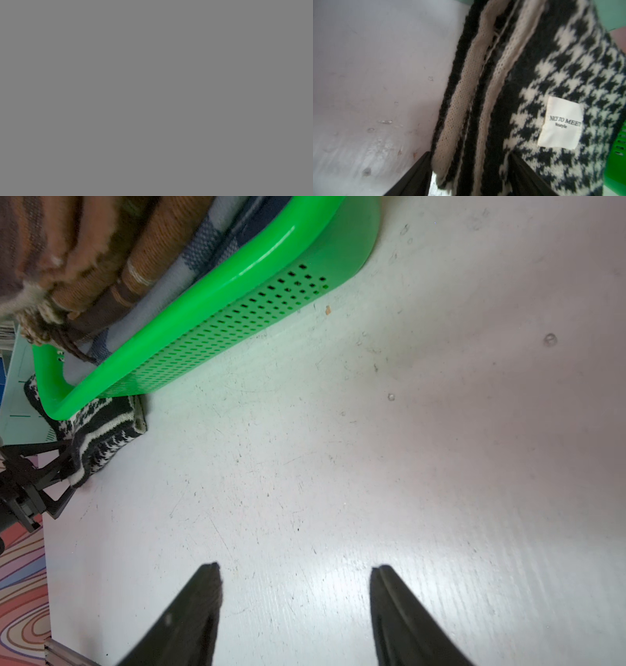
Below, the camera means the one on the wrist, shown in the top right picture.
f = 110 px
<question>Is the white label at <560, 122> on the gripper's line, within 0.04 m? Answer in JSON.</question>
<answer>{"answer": false}</answer>
